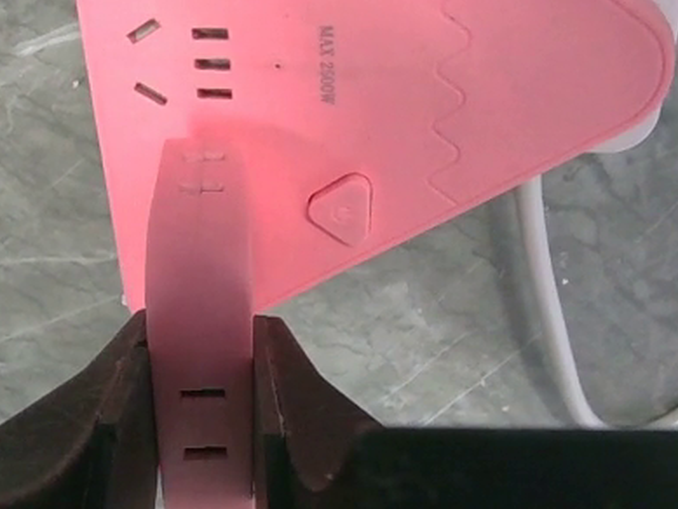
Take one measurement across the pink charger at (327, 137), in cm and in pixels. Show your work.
Real span ≈ 11.0 cm
Edges: (105, 173), (668, 84)
Span in the image = √((668 − 105)² + (173 − 84)²) = 570 px
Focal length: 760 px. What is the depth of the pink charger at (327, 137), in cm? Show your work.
Depth = focal length × real span / span in the image = 760 × 11.0 / 570 = 14.7 cm
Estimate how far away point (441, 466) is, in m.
0.036
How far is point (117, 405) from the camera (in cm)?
10.0
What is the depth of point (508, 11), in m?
0.134
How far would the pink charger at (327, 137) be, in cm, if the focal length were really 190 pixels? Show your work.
Depth = focal length × real span / span in the image = 190 × 11.0 / 570 = 3.7 cm
